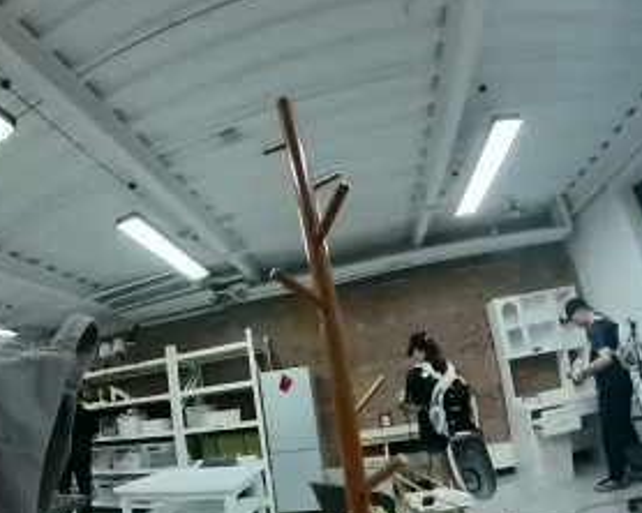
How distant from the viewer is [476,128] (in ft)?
8.10

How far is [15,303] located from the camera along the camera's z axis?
3.01 meters

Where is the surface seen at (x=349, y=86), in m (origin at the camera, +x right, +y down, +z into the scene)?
(0.174, -0.959, 2.000)

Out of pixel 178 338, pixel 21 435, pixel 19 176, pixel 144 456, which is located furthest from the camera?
pixel 178 338

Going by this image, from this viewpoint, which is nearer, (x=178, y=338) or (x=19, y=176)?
(x=19, y=176)

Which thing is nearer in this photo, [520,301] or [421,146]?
[421,146]

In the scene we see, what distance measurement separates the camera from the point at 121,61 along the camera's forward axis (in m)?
1.49

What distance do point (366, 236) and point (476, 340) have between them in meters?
1.53

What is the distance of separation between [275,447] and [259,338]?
122.5 centimetres

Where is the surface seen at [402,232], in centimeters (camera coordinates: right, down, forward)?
(85.1, -26.5, 374.3)

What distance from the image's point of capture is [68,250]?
2676mm

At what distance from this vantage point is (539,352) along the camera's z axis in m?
3.12

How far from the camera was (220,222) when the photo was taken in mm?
2945

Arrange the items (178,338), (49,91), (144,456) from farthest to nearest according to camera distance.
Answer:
1. (178,338)
2. (144,456)
3. (49,91)

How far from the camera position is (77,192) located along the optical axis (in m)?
2.14

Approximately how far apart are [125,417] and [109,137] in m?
2.79

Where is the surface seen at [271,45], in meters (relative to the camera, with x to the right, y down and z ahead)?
(-0.210, -1.040, 1.668)

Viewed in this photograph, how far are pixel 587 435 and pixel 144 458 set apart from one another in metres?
4.56

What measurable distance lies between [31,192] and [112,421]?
244.8 cm

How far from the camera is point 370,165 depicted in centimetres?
267.1

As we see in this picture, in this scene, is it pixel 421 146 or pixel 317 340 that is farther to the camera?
pixel 317 340

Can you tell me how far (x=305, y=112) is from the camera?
2111 mm

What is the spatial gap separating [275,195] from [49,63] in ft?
5.82
